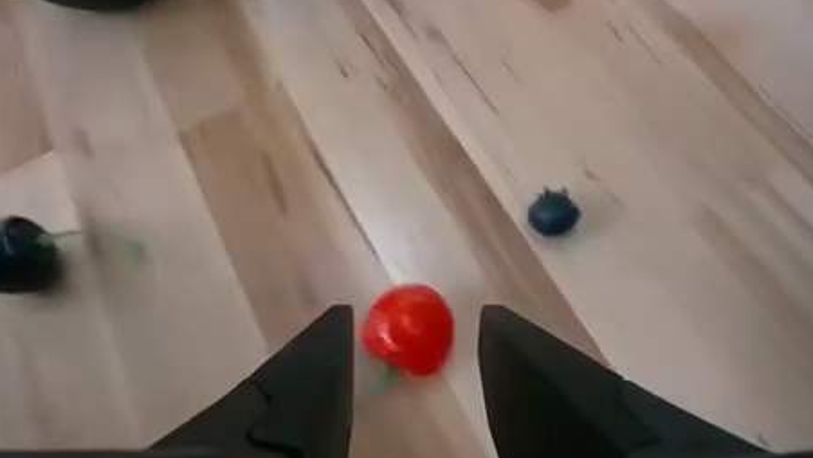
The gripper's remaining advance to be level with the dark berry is 7.5 cm.
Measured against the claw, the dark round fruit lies left.
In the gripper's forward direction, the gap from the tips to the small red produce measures 4.7 cm.
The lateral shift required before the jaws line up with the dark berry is 4.5 cm to the right.
